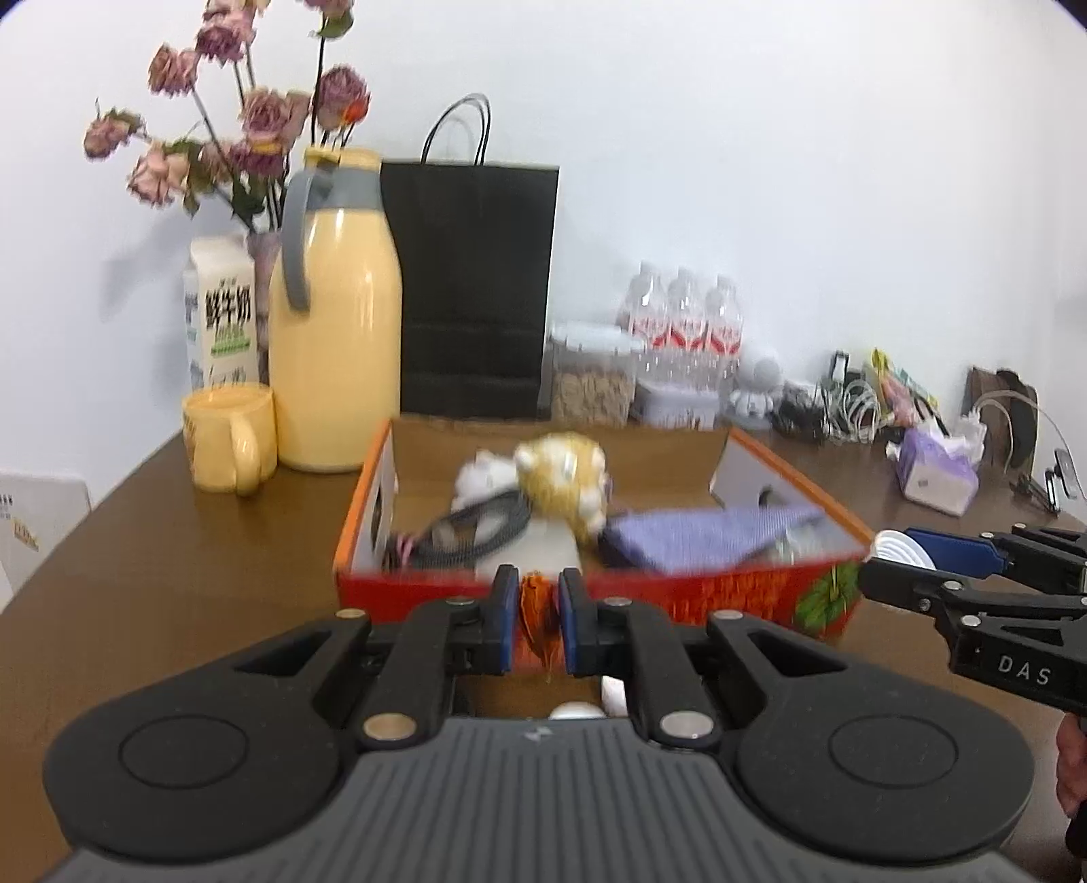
Between the purple cloth at (666, 541) and the yellow mug, the one lying at greater depth is the yellow mug.
From the image, the width of the yellow plush toy is estimated at 55 millimetres.
The 3D distance between the yellow mug at (228, 421) and the yellow plush toy at (560, 470) comes to 292 millimetres.
